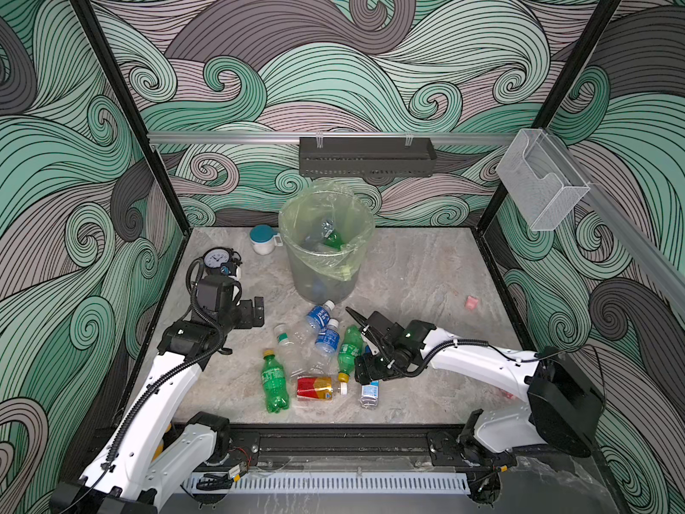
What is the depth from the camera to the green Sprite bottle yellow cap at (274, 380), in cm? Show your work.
Real size ≈ 16.6 cm
Opposite edges: (268, 349), (279, 412)
Apparent size = sqrt((279 - 268)^2 + (412 - 349)^2) = 64 px
Focal length ≈ 310 px
Depth = focal length * real size / apparent size = 310 * 16.6 / 64 = 80.4 cm
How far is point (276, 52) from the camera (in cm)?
80.6
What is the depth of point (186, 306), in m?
1.010
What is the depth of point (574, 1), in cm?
72.9
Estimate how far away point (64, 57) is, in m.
0.688
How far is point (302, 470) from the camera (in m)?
0.723
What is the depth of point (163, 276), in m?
1.109
